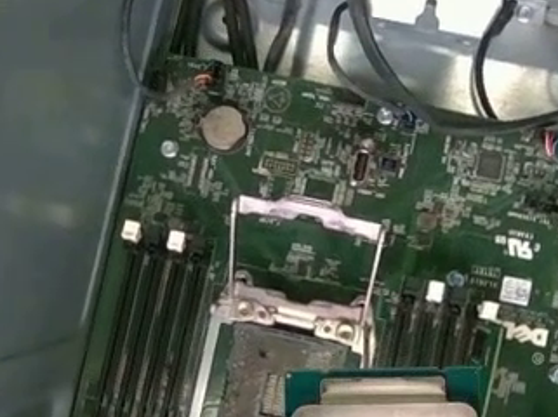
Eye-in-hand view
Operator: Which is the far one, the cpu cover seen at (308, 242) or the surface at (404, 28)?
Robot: The cpu cover seen at (308, 242) sits farther back.
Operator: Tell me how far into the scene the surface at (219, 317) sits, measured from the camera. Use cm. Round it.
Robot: The camera is 32 cm from the surface at (219, 317).
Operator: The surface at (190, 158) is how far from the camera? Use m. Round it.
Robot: The depth is 0.32 m.
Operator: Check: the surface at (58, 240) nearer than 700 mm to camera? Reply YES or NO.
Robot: YES
